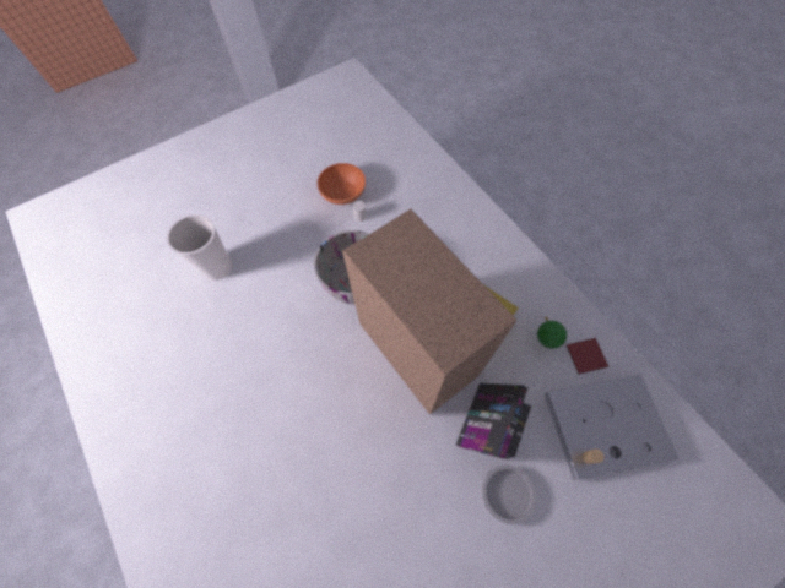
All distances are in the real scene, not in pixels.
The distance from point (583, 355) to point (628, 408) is 0.091 meters.
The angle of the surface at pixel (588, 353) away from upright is 90°.
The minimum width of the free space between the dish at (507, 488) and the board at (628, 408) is 0.056 meters.
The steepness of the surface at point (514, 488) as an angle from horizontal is 0°.
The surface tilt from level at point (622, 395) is 0°.
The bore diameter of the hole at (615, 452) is 0.016 meters.
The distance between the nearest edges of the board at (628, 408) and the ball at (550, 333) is 0.058 meters.
